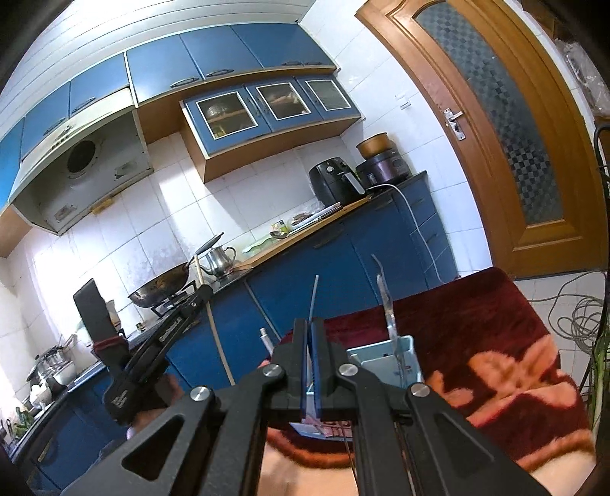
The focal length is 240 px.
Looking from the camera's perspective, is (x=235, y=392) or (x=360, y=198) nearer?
(x=235, y=392)

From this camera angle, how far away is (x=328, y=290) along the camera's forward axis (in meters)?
0.926

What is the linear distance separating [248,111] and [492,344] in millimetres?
1326

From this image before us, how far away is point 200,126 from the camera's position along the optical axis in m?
0.905

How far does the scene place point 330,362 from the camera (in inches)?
3.22

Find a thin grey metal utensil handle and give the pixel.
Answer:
[313, 297]

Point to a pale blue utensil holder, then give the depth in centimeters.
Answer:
(407, 354), 21.3 centimeters

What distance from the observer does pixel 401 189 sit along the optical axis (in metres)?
1.152

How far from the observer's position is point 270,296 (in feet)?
2.691

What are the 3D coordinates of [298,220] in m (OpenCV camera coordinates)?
(-0.037, -0.220, 1.154)

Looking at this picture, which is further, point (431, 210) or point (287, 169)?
point (287, 169)

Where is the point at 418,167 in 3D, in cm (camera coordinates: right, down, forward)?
(72.2, -62.6, 128.4)

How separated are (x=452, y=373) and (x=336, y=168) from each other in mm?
1166

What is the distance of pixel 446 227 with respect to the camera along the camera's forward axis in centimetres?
134.4

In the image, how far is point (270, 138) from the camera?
109.8cm

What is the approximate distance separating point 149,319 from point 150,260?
1.042 feet

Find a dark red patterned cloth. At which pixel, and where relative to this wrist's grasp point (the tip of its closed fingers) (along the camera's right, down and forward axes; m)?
[477, 336], offset (0.252, 0.069, 0.136)

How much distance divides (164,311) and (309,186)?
3.727 feet

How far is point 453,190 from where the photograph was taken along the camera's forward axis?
1.168 meters

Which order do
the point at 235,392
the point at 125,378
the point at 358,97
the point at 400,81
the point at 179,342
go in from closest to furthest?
the point at 235,392
the point at 125,378
the point at 179,342
the point at 400,81
the point at 358,97
